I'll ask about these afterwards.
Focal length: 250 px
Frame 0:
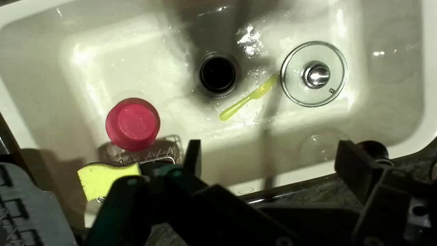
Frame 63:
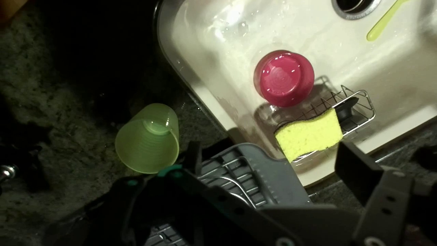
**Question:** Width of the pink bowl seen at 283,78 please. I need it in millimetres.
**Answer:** 133 millimeters

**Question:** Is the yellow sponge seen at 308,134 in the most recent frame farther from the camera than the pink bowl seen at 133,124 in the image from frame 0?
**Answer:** No

